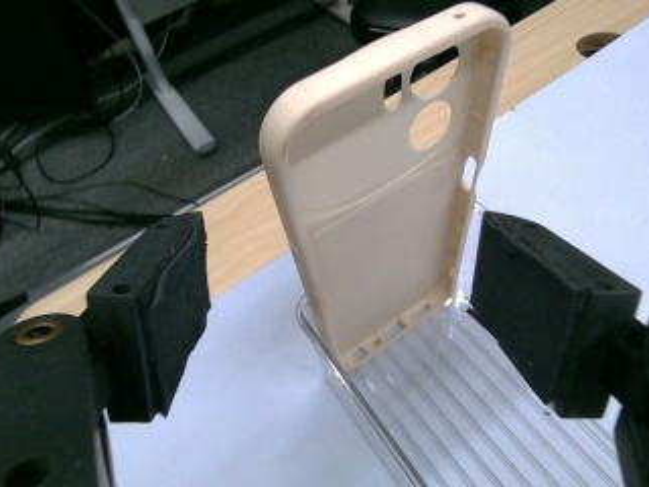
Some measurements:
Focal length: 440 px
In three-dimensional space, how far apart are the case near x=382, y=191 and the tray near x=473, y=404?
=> roughly 129 mm
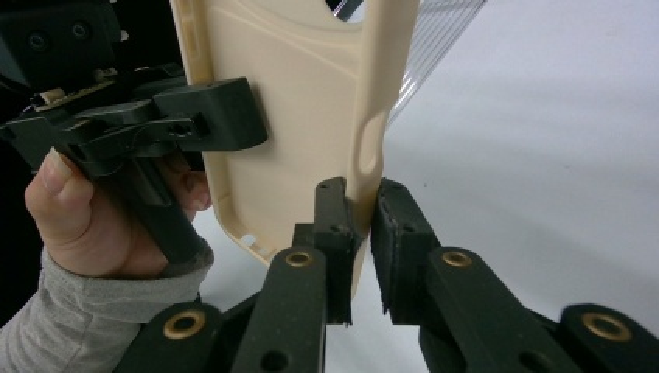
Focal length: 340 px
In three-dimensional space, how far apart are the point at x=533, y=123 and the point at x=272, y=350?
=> roughly 214 mm
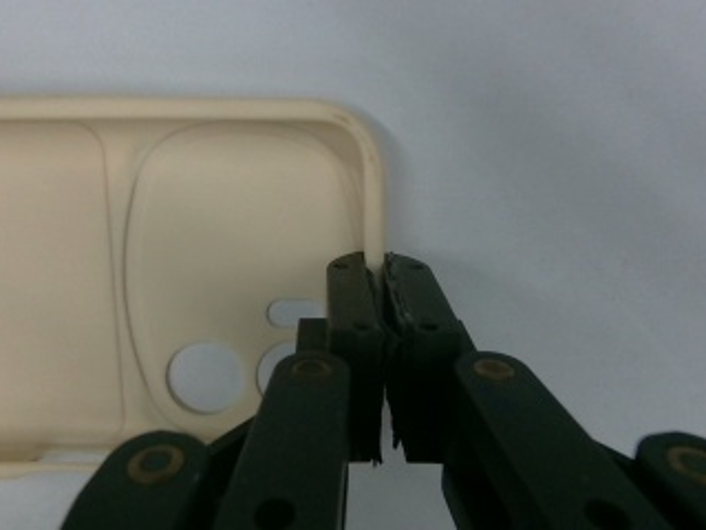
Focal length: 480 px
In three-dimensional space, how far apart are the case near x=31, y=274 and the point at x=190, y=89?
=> roughly 49 mm
